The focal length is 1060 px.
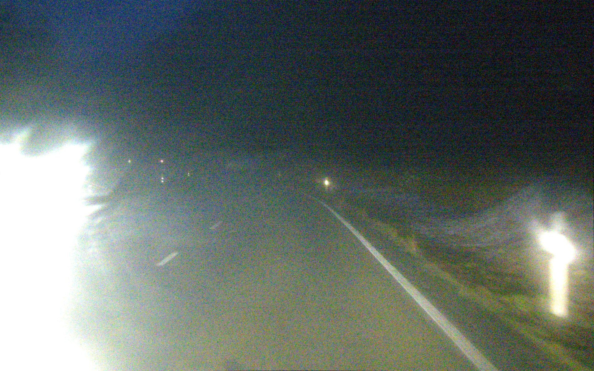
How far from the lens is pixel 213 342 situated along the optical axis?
31.0 ft

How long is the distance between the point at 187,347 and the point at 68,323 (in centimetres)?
197

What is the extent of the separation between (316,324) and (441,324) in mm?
1266

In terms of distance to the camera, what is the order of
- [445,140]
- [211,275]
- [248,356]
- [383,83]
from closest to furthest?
[248,356], [211,275], [445,140], [383,83]

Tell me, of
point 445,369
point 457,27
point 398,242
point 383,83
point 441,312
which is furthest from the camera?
point 383,83

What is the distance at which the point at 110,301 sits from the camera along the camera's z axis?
1244 centimetres

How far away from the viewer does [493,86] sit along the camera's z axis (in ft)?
120

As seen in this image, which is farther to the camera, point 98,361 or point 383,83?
point 383,83

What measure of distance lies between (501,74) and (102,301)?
2447 cm

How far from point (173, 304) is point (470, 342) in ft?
12.6

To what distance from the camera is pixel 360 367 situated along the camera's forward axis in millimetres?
8330

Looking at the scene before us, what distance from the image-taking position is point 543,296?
12294mm

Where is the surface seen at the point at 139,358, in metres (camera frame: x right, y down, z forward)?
(-1.26, 1.42, 8.56)

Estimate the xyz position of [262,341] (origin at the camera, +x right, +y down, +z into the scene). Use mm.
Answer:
(-297, 1434, 9558)

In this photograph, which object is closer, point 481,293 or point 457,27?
point 481,293

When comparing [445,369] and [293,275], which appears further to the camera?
[293,275]

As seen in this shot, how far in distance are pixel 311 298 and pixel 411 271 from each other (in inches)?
132

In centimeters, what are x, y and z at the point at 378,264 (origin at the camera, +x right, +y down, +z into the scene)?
(137, 134, 1730)

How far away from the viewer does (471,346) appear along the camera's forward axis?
9.28 meters

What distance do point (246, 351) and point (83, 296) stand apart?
4211 millimetres

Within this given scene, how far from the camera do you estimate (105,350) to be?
29.6ft

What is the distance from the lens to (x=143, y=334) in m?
10.0

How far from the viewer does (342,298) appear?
12.6 metres
